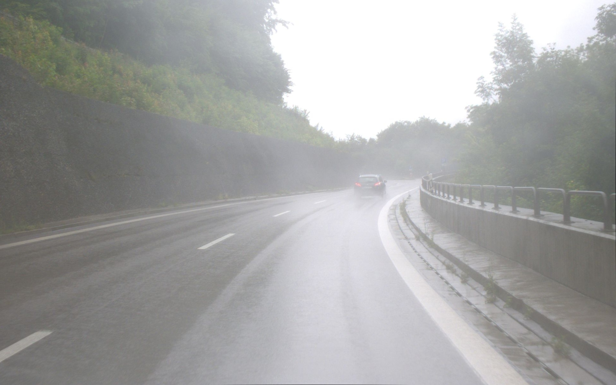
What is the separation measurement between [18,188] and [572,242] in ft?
61.7

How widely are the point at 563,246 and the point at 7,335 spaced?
6.83 metres

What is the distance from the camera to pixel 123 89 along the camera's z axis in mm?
47789

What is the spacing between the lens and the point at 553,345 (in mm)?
9998

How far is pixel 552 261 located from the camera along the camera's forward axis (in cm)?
1437

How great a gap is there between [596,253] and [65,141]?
25.8 m

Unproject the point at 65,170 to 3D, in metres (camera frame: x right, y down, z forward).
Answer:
(-7.42, -0.55, 33.92)

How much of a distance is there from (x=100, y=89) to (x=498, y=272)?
1335 inches

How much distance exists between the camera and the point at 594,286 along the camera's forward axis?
12.0 meters

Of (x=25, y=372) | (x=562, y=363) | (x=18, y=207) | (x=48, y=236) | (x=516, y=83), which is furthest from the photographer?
(x=516, y=83)

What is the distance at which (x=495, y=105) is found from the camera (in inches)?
2084

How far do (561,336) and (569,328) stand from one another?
1.03m

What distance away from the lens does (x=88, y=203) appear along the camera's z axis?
115ft

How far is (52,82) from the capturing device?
36832 mm

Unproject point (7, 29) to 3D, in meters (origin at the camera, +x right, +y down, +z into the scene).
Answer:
(-14.19, -7.53, 52.35)

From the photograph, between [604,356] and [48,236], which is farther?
[48,236]

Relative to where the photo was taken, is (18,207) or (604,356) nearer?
(604,356)

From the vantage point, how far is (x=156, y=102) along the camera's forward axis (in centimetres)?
5658

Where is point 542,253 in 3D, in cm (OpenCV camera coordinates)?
(326, 89, 1517)

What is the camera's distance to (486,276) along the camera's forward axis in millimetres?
15575

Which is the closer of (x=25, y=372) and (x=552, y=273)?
(x=25, y=372)

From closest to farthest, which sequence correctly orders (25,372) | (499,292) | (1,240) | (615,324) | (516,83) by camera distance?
(25,372) < (615,324) < (499,292) < (1,240) < (516,83)

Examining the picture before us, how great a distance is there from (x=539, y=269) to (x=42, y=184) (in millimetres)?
19044
